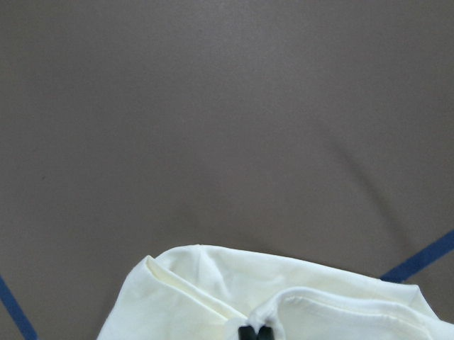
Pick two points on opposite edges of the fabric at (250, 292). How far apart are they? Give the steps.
True size ≈ 18.6 cm
Edges: (120, 292), (420, 292)
Apparent size = 420 - 120 = 300 px
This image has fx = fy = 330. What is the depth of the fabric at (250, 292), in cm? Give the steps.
Distance = focal length * true size / apparent size = 330 * 18.6 / 300 = 20.5 cm
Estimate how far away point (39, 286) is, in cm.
23.7
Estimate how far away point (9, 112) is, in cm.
24.3
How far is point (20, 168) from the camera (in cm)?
24.0
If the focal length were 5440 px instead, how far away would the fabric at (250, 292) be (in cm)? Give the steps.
Distance = focal length * true size / apparent size = 5440 * 18.6 / 300 = 337.3 cm
